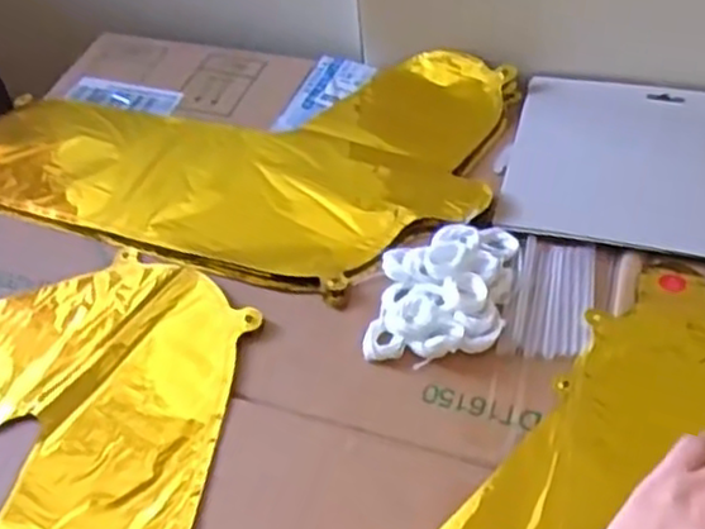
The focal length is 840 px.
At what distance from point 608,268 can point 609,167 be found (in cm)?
9.5

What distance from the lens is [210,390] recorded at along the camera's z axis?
47.8 centimetres

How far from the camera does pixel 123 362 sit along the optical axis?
490 millimetres

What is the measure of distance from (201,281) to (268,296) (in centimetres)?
4.4

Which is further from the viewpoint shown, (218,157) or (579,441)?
(218,157)

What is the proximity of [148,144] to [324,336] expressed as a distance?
229mm

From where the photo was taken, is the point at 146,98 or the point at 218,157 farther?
the point at 146,98

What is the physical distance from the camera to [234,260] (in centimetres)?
53.8

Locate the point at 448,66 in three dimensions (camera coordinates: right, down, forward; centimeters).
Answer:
(7.5, -15.5, 65.4)

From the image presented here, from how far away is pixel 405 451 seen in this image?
44.5 cm

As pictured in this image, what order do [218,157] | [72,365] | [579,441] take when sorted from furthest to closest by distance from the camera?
[218,157]
[72,365]
[579,441]

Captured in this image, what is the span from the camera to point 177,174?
0.60 meters

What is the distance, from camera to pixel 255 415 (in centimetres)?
46.4

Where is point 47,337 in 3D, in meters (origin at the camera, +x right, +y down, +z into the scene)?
(-0.189, 0.045, 0.513)

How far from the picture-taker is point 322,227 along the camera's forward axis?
1.814 ft

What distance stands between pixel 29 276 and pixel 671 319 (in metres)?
0.40

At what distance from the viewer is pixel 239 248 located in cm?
54.4

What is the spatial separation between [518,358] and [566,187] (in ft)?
0.48

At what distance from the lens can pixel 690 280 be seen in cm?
50.7

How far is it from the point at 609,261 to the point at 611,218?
0.04m

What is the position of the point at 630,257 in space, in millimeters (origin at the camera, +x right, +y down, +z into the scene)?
(171, -5, 523)

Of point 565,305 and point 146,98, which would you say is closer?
point 565,305

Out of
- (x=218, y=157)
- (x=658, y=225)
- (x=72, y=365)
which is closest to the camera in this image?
(x=72, y=365)
